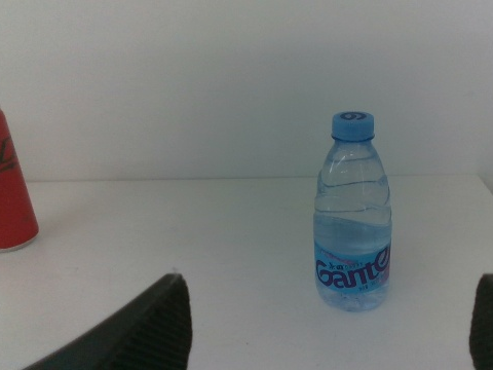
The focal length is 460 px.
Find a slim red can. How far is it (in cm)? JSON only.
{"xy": [1, 177], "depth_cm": 46.6}
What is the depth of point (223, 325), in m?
0.382
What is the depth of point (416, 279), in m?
0.434
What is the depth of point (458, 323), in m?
0.379
